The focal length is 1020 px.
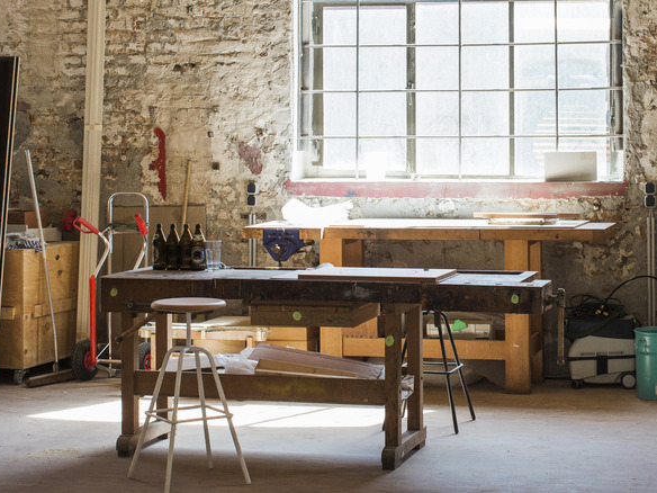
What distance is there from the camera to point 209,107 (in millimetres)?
7130

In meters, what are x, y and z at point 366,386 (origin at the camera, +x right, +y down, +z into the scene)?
(0.17, 0.62, 4.50)

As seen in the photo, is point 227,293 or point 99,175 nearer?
point 227,293

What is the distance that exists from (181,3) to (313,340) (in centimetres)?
259

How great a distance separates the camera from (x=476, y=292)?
419 centimetres

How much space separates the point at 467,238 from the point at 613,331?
112 cm

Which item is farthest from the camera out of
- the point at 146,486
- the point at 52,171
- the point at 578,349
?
the point at 52,171

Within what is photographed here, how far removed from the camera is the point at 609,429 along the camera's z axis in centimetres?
517

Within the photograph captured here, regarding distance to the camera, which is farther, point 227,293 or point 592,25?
point 592,25

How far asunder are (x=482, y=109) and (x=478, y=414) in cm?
236

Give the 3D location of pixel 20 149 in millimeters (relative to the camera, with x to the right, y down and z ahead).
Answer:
(-2257, -714, 7472)

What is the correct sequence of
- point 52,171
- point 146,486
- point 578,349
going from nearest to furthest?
point 146,486
point 578,349
point 52,171

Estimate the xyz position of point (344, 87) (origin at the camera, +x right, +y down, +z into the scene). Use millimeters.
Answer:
(116, -1127, 7187)

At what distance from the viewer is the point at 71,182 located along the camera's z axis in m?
7.39

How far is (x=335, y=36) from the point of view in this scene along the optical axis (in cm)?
718

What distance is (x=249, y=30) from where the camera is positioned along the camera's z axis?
7080mm

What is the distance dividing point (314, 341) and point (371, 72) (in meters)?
2.00

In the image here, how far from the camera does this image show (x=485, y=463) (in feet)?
14.8

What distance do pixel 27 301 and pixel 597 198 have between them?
3.78 metres

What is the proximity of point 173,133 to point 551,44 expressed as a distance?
2684 millimetres

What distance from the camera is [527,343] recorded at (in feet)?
19.8

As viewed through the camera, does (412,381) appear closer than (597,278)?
Yes

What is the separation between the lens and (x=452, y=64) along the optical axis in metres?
7.00
